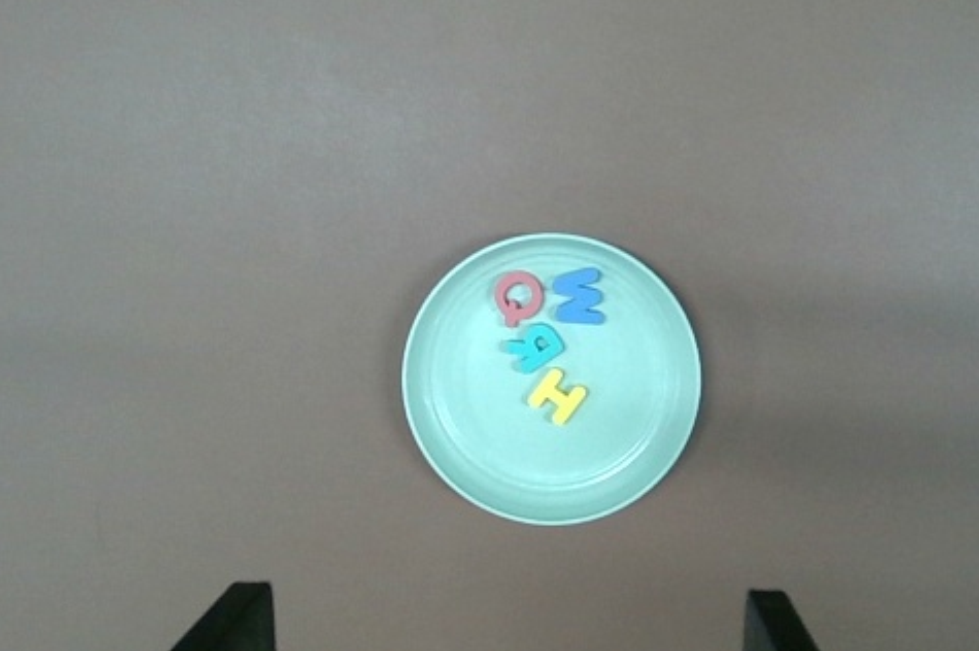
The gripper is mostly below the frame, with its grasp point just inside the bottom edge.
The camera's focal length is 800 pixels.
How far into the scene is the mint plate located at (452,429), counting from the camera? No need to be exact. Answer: I'd estimate 56 cm.
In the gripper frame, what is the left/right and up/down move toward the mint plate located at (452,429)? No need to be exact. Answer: It's 7 cm to the left and 4 cm down in the gripper's frame.
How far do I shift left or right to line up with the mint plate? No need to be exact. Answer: Looks like 7 cm to the left.
